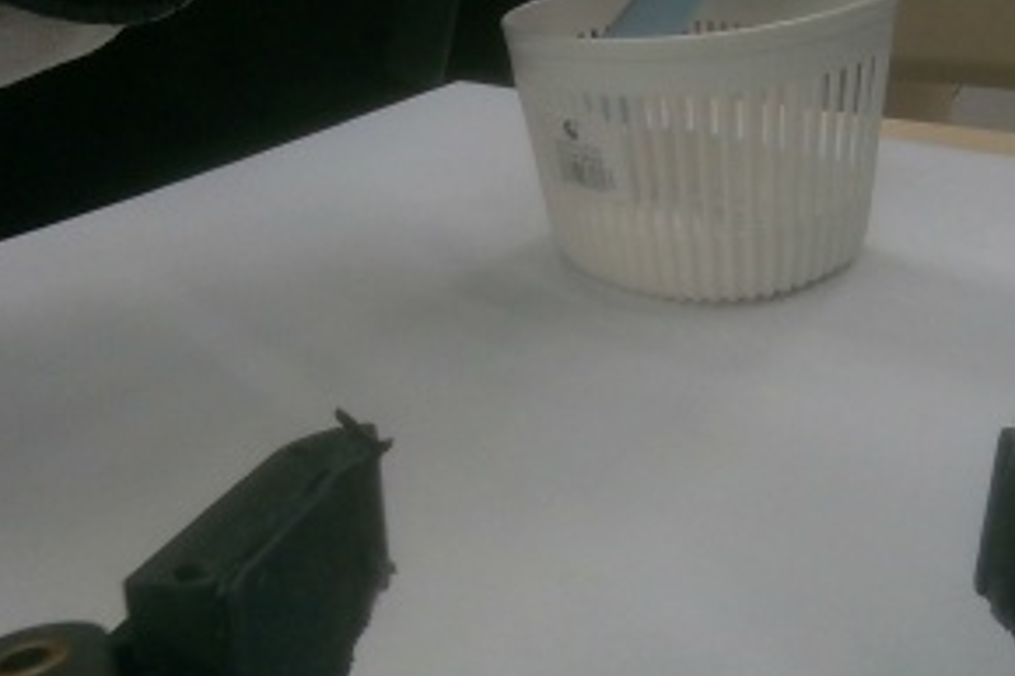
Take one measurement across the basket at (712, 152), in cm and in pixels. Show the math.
Actual span ~ 13.2 cm
Opposite edges: (533, 148), (876, 148)
Span in pixels = 876 - 533 = 343 px
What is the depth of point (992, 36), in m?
1.557
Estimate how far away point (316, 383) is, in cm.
28.6
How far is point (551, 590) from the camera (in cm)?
19.8
